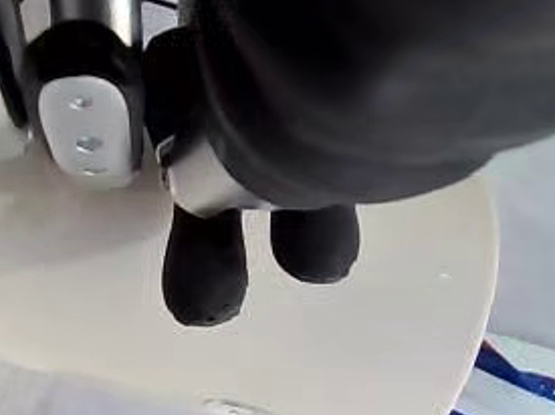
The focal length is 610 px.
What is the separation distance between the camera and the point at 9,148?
111 millimetres

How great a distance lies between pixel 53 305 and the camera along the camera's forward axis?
5.03 inches

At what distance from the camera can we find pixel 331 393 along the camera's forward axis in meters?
0.145

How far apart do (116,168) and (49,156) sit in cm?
2.7

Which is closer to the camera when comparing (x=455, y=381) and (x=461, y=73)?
(x=461, y=73)

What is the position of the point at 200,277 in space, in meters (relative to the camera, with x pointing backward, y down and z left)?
(-0.112, 0.013, 0.014)

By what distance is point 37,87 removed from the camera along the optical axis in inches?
3.60

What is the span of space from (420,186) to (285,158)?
0.017 m

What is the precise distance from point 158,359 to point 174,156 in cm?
5.9

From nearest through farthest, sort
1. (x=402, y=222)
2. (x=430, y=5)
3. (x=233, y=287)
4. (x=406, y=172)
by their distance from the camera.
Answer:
(x=430, y=5)
(x=406, y=172)
(x=233, y=287)
(x=402, y=222)

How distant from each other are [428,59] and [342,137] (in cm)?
1.5

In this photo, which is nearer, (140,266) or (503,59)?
(503,59)

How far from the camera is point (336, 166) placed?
73 mm

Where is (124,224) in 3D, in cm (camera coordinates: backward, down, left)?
(-13.0, 0.4, 3.4)

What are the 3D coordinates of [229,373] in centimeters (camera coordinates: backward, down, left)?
(-14.1, 3.9, 1.2)

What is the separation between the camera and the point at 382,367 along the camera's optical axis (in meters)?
0.144

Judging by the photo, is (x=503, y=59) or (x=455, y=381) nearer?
(x=503, y=59)

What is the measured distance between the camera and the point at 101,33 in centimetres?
9.3

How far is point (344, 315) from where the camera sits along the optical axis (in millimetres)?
141

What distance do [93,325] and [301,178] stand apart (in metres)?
0.075

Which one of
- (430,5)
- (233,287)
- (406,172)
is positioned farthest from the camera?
(233,287)

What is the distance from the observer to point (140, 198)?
0.425 ft

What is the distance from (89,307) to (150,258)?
0.017 meters
